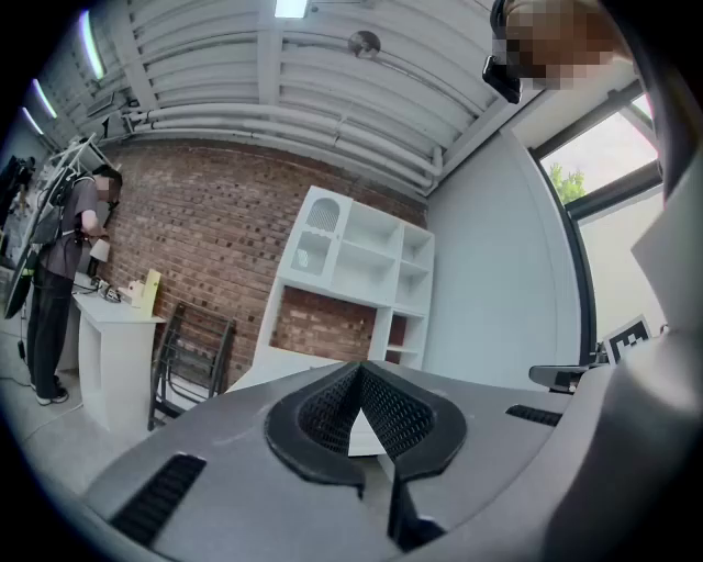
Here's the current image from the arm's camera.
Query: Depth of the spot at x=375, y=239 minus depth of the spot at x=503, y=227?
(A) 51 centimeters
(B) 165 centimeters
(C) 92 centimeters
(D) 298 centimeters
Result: A
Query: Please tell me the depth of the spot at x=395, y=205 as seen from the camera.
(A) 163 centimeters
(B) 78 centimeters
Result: A
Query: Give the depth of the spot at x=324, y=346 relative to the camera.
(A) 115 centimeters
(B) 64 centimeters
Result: A
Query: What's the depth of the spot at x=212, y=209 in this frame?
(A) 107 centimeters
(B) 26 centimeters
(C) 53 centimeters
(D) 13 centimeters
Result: A
